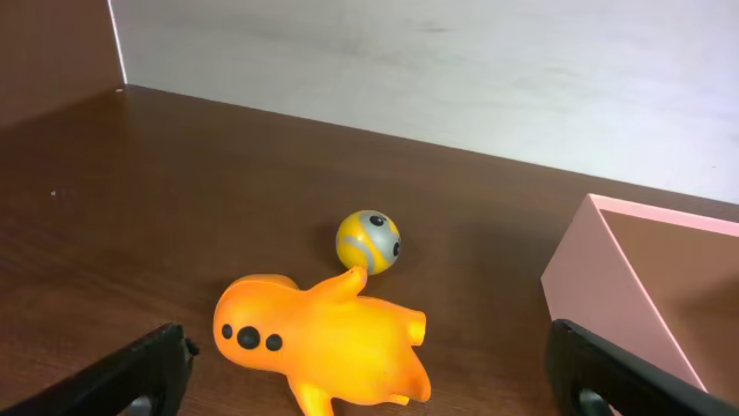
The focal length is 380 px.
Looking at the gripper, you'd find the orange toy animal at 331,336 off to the left in this shot.
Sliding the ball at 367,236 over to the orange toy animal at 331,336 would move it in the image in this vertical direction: down.
